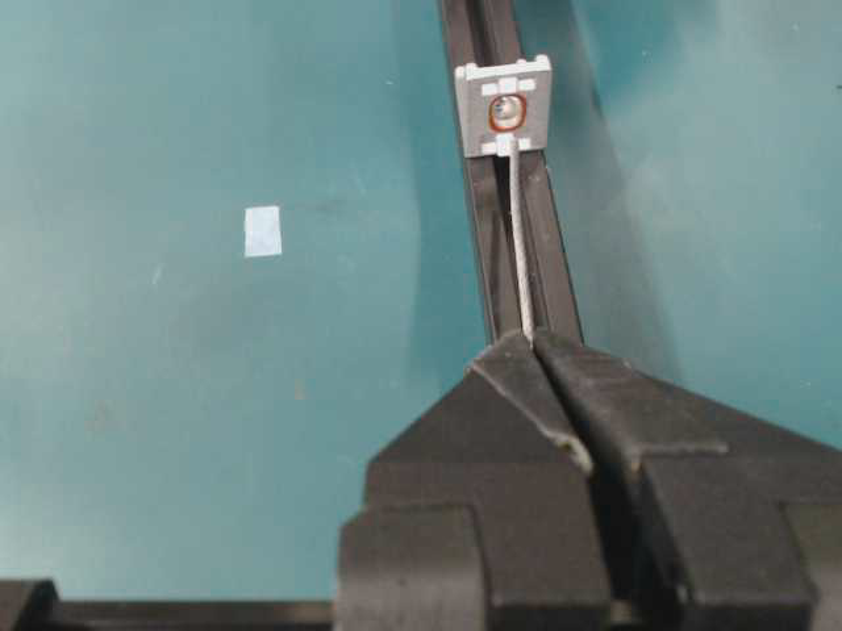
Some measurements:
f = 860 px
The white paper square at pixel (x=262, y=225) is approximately 1 cm in width.
